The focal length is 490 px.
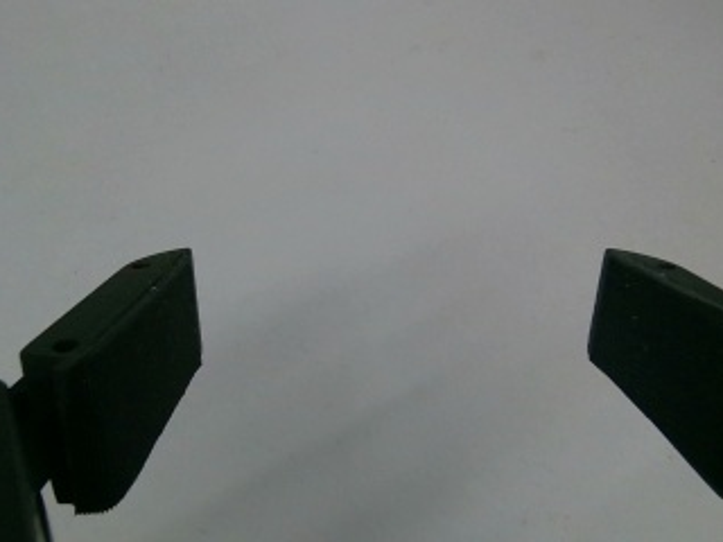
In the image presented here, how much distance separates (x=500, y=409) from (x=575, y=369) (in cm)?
3.7

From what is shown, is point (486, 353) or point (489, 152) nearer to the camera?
point (486, 353)

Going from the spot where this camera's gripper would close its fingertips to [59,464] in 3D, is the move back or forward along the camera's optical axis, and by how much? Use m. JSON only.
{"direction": "back", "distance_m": 0.043}

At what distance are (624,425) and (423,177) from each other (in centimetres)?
13.7

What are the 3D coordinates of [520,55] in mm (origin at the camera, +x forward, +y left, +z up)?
(294, -96, 130)

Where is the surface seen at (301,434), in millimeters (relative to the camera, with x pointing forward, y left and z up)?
(174, 21, -58)

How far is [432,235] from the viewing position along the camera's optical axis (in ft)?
0.727

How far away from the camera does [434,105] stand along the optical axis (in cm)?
26.6

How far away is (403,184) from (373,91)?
0.219ft

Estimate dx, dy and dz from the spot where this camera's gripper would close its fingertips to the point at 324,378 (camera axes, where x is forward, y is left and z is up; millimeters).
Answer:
(73, 25, -34)

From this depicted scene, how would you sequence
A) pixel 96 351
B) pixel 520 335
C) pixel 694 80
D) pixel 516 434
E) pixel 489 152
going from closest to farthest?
1. pixel 96 351
2. pixel 516 434
3. pixel 520 335
4. pixel 489 152
5. pixel 694 80

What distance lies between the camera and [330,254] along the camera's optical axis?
0.213 m

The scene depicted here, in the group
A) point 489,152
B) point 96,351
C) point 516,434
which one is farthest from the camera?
point 489,152

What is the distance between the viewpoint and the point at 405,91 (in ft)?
0.886

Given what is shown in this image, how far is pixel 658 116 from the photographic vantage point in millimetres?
274

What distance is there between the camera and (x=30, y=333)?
0.185 meters

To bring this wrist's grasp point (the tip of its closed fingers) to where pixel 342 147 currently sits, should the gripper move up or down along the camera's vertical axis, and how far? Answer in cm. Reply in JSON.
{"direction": "up", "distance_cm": 6.8}

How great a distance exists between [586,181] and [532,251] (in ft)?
0.185

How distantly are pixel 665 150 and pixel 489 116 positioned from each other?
0.315 feet

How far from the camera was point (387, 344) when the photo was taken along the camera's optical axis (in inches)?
7.62

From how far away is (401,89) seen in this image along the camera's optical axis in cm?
27.0

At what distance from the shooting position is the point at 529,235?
22.5 centimetres

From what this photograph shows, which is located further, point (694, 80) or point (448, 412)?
point (694, 80)

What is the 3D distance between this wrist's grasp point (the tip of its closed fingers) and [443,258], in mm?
107

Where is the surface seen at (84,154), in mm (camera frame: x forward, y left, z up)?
(232, 132, 55)

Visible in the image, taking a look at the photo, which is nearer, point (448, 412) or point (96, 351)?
point (96, 351)

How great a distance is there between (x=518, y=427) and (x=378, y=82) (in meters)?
0.193
